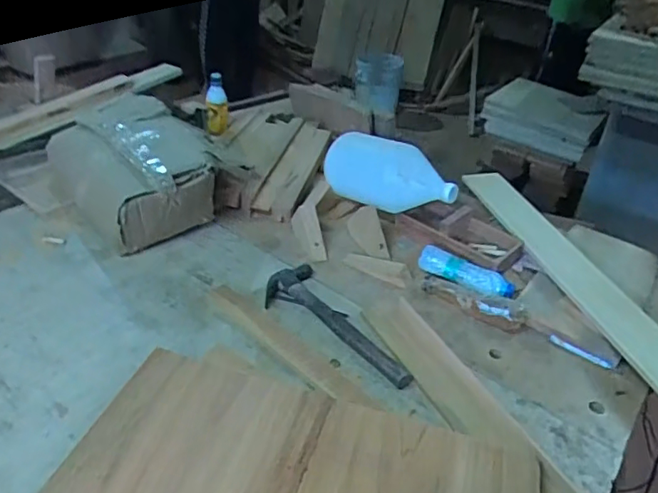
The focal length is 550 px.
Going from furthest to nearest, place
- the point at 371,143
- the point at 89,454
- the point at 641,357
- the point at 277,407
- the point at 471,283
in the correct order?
the point at 371,143, the point at 471,283, the point at 641,357, the point at 277,407, the point at 89,454

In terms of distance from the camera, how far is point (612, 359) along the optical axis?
36.78 inches

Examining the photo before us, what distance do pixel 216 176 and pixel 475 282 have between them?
1.879 feet

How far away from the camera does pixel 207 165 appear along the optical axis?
1110 millimetres

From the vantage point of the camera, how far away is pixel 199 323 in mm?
963

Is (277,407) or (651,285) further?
(651,285)

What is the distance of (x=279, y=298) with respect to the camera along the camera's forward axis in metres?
1.02

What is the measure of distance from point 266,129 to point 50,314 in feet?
2.70

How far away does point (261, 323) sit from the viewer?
968 mm

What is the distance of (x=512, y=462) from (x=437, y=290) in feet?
1.33

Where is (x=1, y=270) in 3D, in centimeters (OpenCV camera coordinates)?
(-63.8, 4.6, 106.2)

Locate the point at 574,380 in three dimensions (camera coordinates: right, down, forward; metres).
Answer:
(0.404, 0.221, 0.897)

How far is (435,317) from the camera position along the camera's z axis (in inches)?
39.38

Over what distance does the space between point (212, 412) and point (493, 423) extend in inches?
16.11

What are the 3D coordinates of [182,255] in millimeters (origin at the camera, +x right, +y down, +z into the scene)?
(-303, 18, 1124)

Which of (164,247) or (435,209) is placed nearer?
(164,247)

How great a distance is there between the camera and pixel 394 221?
1.27m

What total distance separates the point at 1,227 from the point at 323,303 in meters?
0.72

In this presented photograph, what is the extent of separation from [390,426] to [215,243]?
0.58 metres

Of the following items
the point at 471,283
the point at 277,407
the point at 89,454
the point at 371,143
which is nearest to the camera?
the point at 89,454

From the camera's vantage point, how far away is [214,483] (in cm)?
68.5

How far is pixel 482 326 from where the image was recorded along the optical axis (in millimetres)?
988

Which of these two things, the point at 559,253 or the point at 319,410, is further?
the point at 559,253
